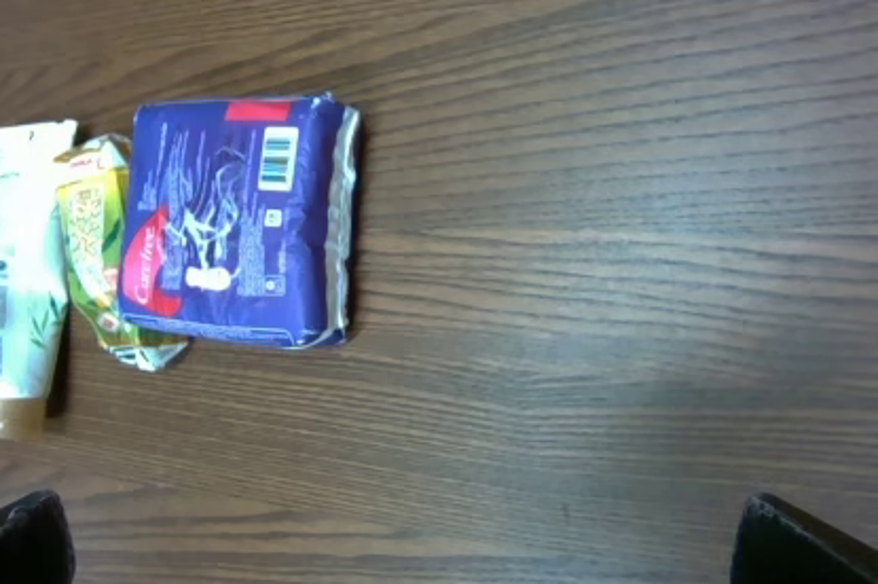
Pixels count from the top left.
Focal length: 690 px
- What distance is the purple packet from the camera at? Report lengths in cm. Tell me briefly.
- The purple packet appears at a camera distance of 35.5 cm.
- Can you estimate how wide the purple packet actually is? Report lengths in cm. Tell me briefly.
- The purple packet has a width of 12.7 cm.
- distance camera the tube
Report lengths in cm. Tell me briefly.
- The distance between the lens and the tube is 44.4 cm.
